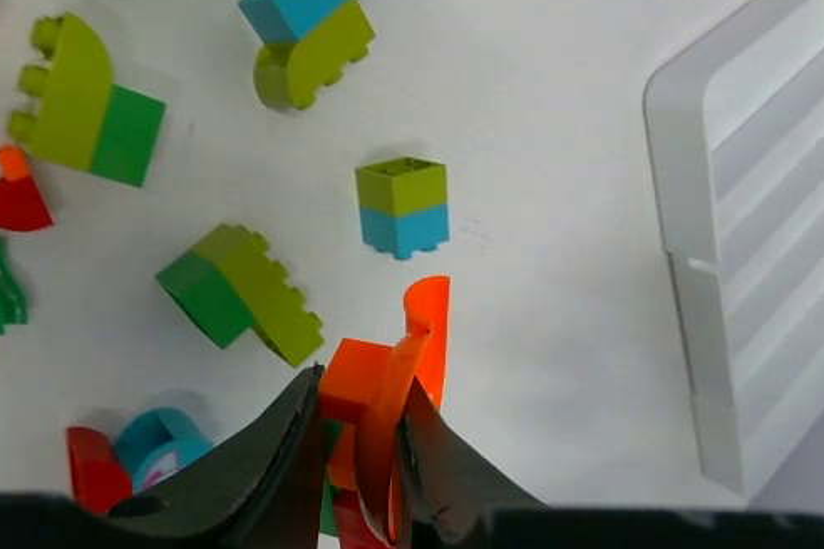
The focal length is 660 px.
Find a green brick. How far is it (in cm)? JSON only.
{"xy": [399, 188], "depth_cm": 30.0}
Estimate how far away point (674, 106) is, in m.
0.412
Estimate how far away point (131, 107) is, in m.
0.225
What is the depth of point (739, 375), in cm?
62.0
